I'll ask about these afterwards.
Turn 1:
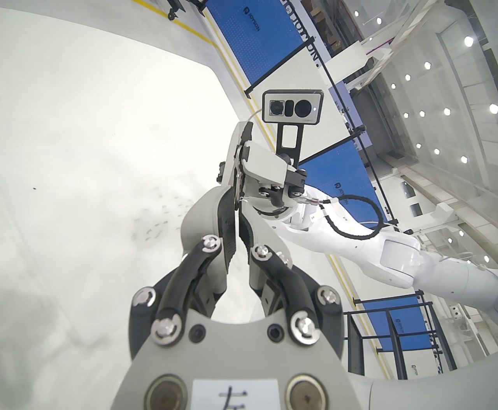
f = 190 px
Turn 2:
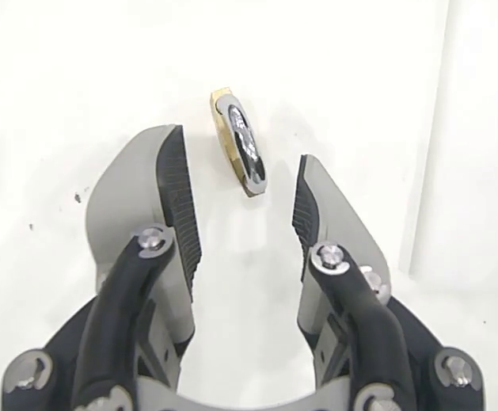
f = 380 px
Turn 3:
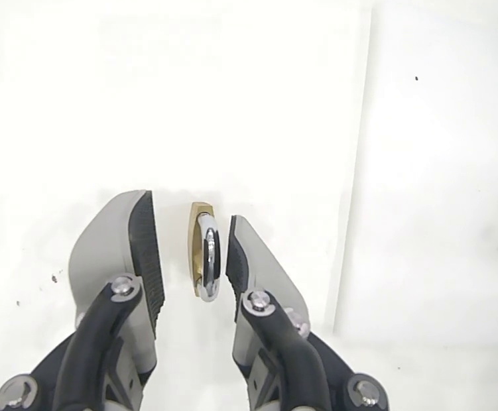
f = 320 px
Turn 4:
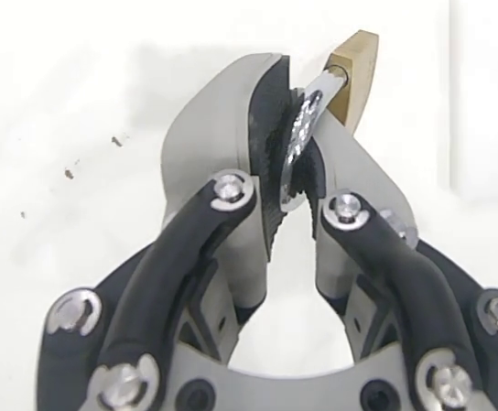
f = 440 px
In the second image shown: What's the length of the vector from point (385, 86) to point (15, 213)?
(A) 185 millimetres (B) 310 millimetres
(A)
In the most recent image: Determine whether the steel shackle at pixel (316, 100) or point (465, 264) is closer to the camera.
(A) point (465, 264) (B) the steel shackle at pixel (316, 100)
(B)
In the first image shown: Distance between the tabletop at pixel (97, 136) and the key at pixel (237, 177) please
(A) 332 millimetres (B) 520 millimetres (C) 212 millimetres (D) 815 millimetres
(C)
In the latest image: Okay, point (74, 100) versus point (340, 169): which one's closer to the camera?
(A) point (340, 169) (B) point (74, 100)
(A)
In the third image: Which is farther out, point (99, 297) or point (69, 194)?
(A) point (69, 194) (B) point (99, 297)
(A)
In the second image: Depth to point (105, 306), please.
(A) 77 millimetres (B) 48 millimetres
(A)
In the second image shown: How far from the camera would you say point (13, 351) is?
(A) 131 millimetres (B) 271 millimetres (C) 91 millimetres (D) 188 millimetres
(D)
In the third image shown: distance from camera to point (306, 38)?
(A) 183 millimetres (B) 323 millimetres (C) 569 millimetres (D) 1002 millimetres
(A)
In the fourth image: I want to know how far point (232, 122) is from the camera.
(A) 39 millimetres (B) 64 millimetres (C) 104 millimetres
(C)
